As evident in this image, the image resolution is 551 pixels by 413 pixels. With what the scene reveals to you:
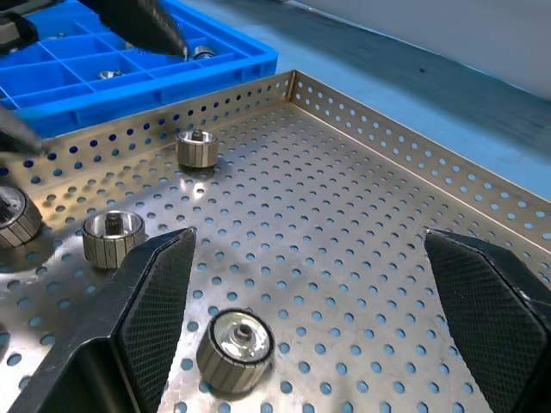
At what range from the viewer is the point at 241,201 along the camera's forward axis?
10.88 inches

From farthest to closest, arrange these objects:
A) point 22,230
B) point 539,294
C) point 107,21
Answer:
point 22,230
point 107,21
point 539,294

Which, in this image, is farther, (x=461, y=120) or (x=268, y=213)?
(x=461, y=120)

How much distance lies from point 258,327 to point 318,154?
0.211 m

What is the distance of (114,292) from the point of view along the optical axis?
0.065m

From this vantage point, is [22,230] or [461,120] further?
[461,120]

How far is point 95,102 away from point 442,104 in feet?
1.466

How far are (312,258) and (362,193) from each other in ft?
0.323

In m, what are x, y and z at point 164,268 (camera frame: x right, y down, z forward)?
(-0.024, 0.014, 0.077)

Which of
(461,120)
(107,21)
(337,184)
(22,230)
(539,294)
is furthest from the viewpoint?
(461,120)

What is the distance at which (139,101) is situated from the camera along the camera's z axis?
0.273 metres

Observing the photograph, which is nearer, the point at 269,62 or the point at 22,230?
the point at 22,230

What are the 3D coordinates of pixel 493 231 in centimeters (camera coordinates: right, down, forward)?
(20.0, 2.2, 30.0)

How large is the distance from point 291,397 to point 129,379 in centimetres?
14.0

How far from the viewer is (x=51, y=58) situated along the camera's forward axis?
1.104 ft

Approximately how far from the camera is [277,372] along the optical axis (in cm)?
18.5

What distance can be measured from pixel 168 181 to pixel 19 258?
0.115m

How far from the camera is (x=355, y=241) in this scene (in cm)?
26.6

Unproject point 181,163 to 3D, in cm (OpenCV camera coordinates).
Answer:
(-7.6, -3.8, 29.0)

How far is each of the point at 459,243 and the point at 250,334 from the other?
0.117 metres

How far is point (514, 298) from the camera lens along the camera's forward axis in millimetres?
64

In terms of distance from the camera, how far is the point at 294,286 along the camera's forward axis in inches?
8.91

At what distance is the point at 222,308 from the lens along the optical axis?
0.207m
